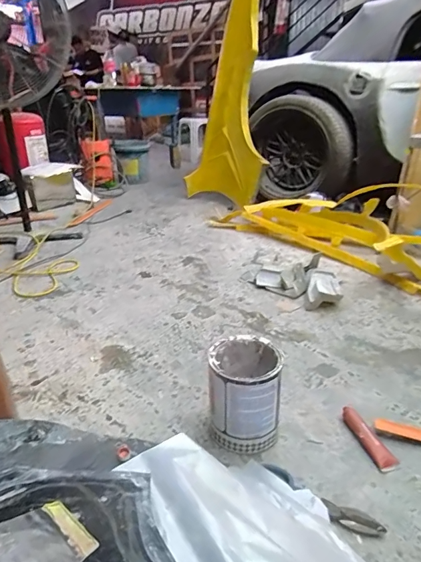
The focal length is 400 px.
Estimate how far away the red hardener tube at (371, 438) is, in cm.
92.8
